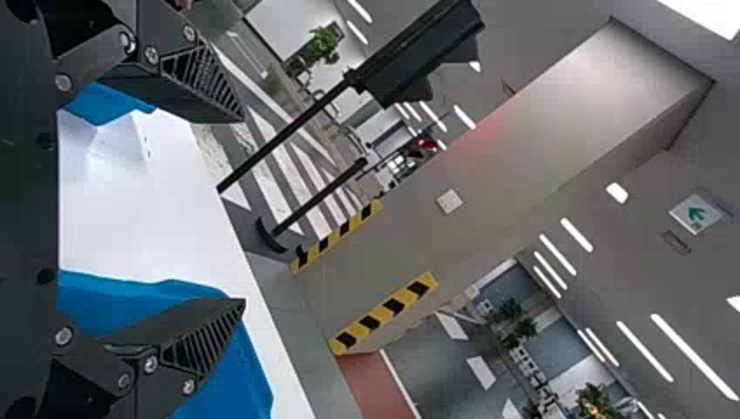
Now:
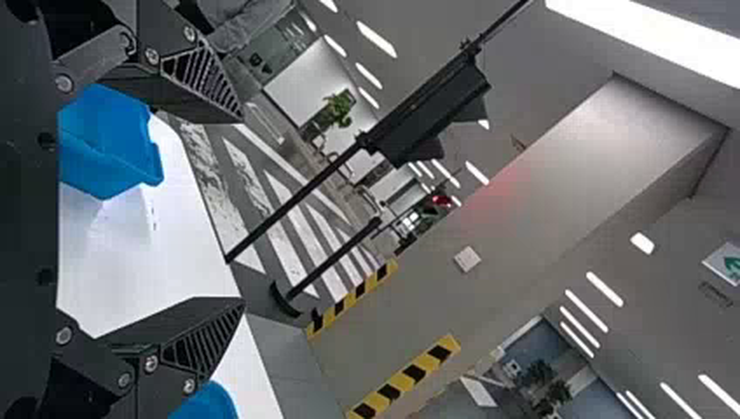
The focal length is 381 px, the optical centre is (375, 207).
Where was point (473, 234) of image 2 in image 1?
[458, 178]
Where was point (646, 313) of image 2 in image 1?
[613, 258]
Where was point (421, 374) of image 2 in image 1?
[400, 307]
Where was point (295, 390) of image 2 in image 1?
[281, 319]
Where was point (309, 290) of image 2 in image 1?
[294, 228]
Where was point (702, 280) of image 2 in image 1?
[667, 229]
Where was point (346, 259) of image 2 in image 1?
[330, 199]
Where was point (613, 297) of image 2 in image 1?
[584, 243]
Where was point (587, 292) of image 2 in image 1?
[560, 237]
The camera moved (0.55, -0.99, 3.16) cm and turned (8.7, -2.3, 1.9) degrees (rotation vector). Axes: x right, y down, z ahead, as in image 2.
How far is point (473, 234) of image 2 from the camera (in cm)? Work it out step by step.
In image 1: (458, 178)
Lens distortion: small
Corrected for the turn = (458, 178) rotated by (-8.7, 2.3, -1.9) degrees = (474, 233)
Shift in x = 474 - 473 = 1 px, too small to triangulate
Depth ≈ 241.0 cm
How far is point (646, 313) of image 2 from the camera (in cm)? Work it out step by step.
In image 1: (613, 258)
Lens distortion: small
Corrected for the turn = (613, 258) rotated by (-8.7, 2.3, -1.9) degrees = (646, 312)
Shift in y = 312 - 313 = -1 px, too small to triangulate
Depth ≈ 510.3 cm
